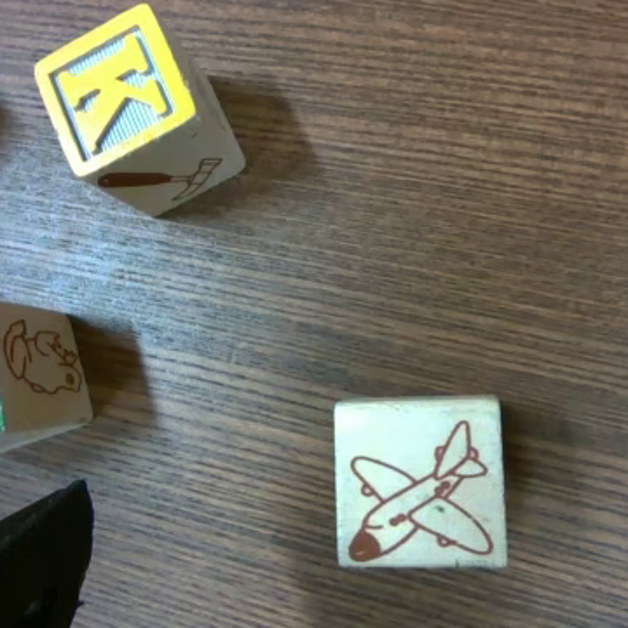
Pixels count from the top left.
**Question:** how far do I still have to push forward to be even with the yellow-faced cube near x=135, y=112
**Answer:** 50 millimetres

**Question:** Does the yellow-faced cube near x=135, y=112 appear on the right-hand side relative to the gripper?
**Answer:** no

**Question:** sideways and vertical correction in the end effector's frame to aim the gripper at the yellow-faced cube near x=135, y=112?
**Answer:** left: 47 millimetres / up: 60 millimetres

